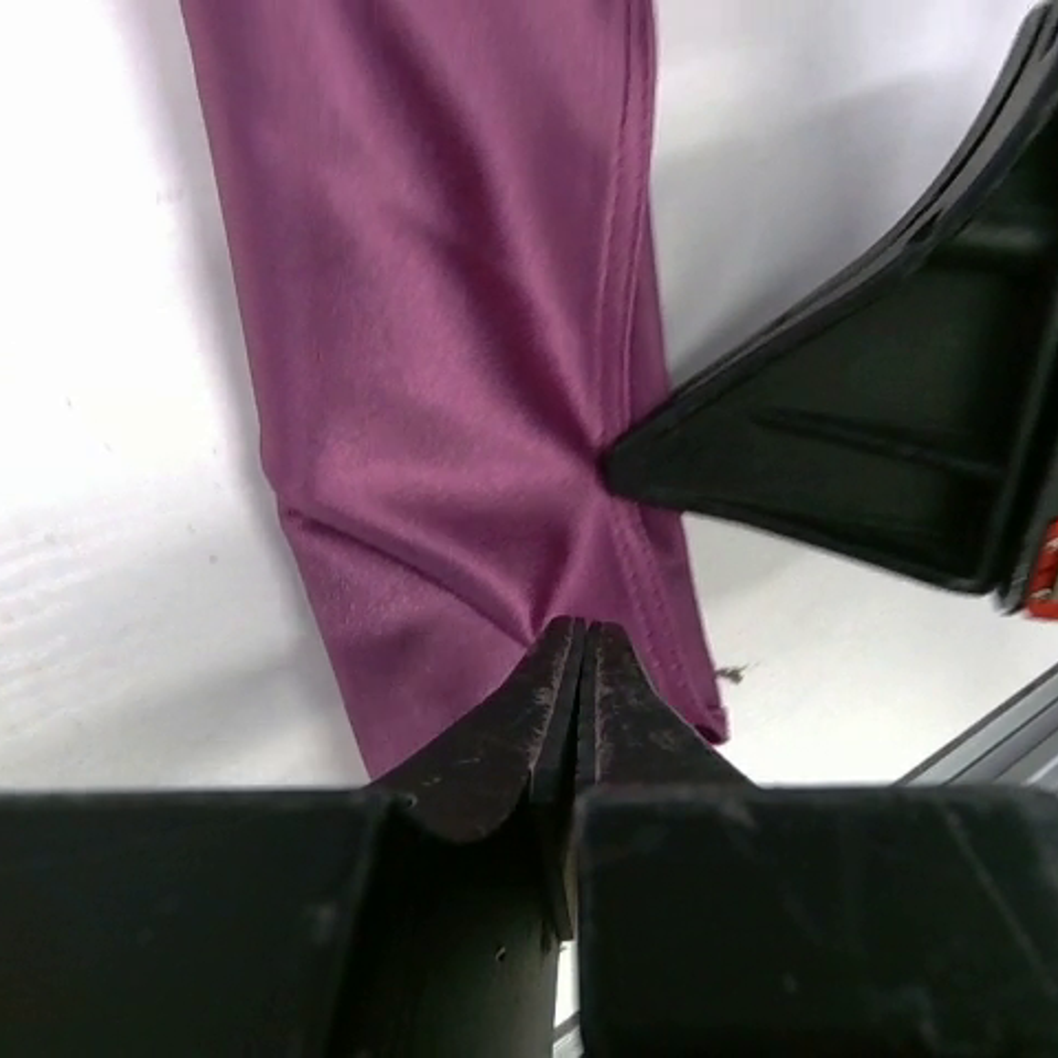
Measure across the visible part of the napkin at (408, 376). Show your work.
Real span ≈ 8.6 cm
Endpoints: (256, 392), (664, 350)
Span in the image = sqrt((664 - 256)^2 + (392 - 350)^2) = 410 px
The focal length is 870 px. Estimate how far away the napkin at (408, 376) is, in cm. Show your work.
Depth = focal length * real span / span in the image = 870 * 8.6 / 410 = 18.2 cm
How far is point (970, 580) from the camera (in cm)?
16.4
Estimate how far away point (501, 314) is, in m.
0.174
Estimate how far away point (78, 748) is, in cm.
15.5
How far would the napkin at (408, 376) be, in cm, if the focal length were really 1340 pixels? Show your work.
Depth = focal length * real span / span in the image = 1340 * 8.6 / 410 = 28.1 cm
